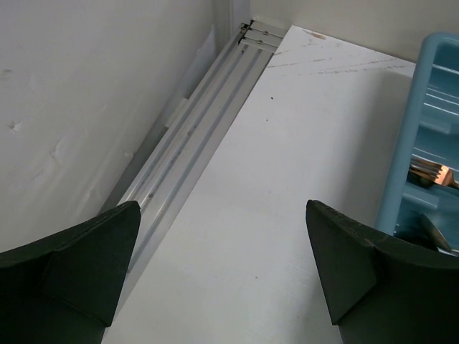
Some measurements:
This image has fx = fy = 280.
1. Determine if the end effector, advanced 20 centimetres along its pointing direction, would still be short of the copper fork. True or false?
False
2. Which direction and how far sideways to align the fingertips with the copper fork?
Right 29.4 centimetres
